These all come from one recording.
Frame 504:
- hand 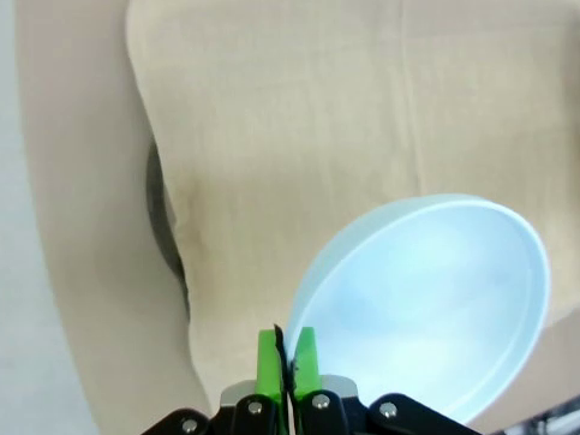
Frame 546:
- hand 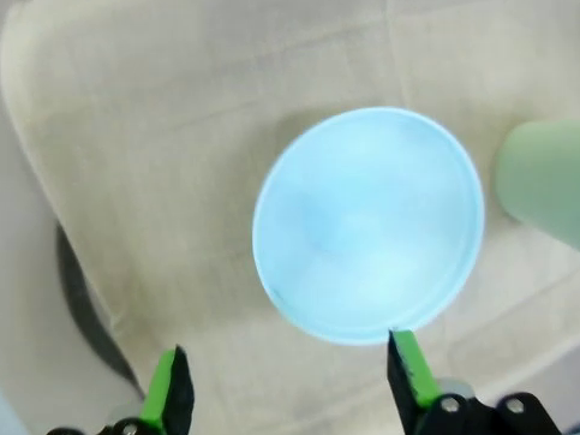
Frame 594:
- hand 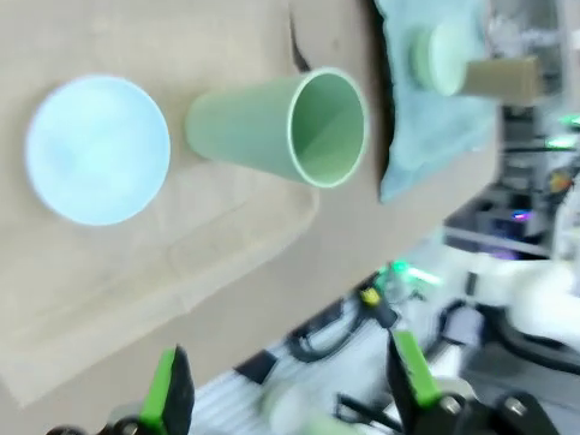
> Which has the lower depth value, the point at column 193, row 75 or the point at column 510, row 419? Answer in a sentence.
The point at column 510, row 419 is nearer the lens.
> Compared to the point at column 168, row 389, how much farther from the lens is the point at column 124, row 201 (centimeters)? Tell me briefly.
About 21.1 cm.
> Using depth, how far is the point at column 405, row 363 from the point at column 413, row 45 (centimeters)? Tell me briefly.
Roughly 55.6 cm.
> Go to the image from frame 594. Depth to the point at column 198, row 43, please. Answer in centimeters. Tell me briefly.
Maybe 37.5 cm.
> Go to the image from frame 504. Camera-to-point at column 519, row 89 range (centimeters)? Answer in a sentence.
It's roughly 32.7 cm from the lens.
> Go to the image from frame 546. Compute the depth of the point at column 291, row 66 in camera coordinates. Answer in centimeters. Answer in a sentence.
It's roughly 21.6 cm from the lens.
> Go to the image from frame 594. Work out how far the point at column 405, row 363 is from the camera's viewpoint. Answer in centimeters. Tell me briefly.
Around 11.6 cm.
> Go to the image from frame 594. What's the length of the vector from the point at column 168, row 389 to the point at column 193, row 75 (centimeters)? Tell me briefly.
Around 32.7 cm, point to point.
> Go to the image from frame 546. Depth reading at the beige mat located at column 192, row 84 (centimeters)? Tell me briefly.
20.3 cm, roughly.
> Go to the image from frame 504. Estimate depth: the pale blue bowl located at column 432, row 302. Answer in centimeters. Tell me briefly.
Roughly 16.2 cm from the viewpoint.
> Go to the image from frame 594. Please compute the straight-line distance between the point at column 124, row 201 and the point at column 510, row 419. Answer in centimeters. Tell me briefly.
Estimated: 30.7 cm.
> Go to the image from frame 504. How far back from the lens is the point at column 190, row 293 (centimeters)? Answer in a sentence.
That's 31.4 cm.
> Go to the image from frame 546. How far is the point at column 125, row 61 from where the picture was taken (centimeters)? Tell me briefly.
Estimated at 18.9 cm.
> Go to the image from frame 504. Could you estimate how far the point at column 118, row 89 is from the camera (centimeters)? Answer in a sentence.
Its depth is about 28.7 cm.
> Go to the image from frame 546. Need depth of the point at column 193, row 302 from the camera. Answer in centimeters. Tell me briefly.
About 23.2 cm from the camera.
